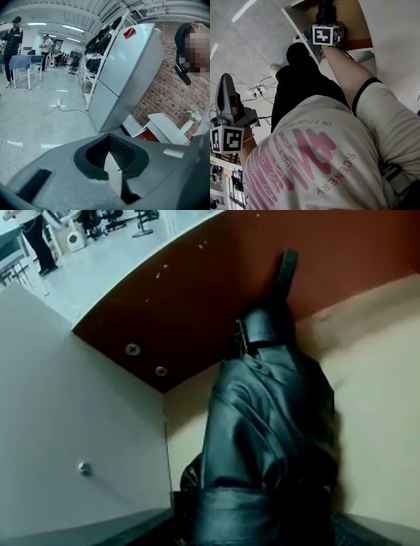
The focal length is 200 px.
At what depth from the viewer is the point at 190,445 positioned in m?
0.147

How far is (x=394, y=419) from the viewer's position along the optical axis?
79 mm

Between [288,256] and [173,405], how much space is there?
0.466ft

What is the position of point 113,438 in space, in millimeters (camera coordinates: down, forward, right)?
(42, 138, -72)

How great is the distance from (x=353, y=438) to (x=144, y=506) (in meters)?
0.135

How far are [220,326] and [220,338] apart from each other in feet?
0.036

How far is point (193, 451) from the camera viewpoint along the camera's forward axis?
0.143 m

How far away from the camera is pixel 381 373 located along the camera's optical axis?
0.095 m

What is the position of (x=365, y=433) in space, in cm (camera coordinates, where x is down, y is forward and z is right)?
(2.8, 8.5, 8.5)

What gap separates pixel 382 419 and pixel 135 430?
171 millimetres

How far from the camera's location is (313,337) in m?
0.136

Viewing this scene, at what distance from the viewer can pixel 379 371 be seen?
96 mm

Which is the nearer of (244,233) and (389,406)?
(389,406)

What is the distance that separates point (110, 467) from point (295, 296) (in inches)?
6.81

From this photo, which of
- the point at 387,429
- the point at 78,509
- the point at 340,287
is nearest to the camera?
the point at 387,429

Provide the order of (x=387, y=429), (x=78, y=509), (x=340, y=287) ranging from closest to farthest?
(x=387, y=429) < (x=78, y=509) < (x=340, y=287)

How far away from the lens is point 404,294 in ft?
0.355

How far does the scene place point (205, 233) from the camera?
0.348 feet

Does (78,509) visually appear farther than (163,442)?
No

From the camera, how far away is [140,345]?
155 mm

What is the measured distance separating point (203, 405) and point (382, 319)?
152mm

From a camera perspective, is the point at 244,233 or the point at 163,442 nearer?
the point at 244,233

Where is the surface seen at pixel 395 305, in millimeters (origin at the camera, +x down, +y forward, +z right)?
(-63, 109, 135)
